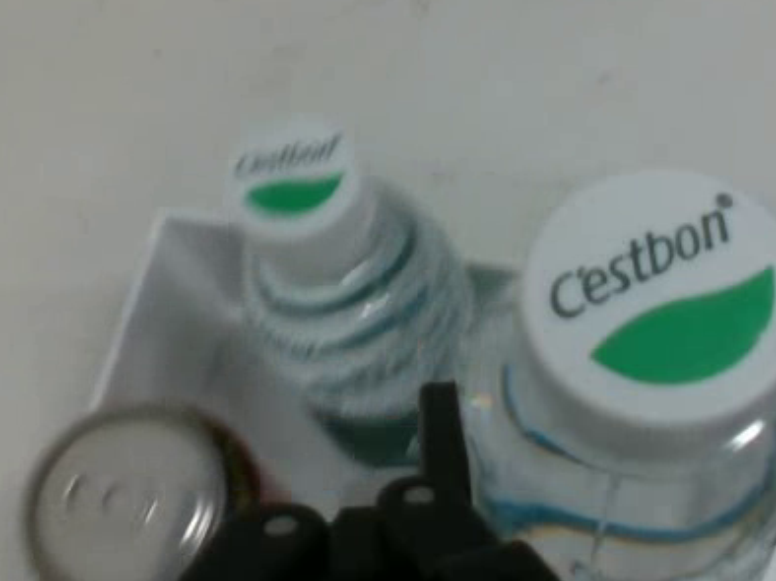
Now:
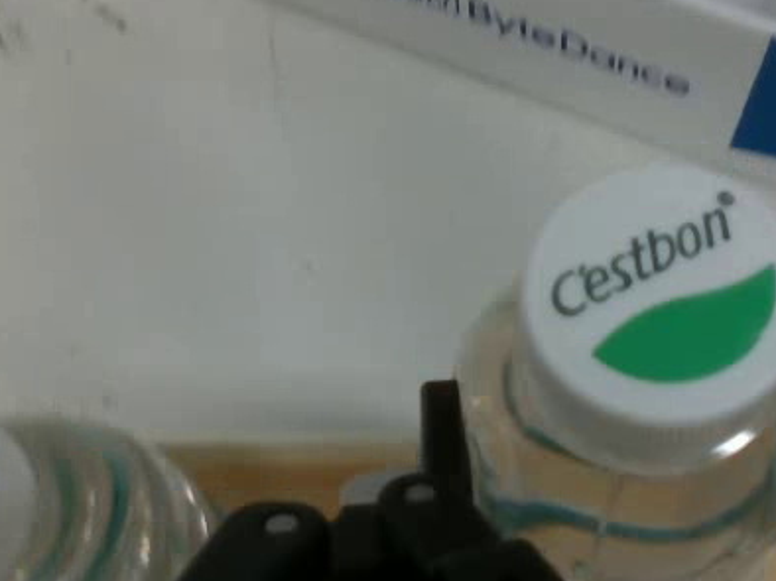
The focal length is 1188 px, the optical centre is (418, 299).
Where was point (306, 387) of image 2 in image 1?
out of view
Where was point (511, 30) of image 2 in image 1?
out of view
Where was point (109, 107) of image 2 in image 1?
out of view
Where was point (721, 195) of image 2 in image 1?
moved
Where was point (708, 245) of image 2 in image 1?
moved
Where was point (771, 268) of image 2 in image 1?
moved
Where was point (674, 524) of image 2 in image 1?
moved
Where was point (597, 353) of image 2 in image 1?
moved
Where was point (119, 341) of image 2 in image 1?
out of view
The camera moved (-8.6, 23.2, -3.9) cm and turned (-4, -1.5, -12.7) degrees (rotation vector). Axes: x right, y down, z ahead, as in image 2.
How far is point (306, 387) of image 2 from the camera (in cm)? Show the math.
Same point in image 1: out of view, so can't triangulate
Depth ≈ 39.9 cm
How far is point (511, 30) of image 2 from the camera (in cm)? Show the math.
Same point in image 1: out of view, so can't triangulate
Depth ≈ 40.2 cm
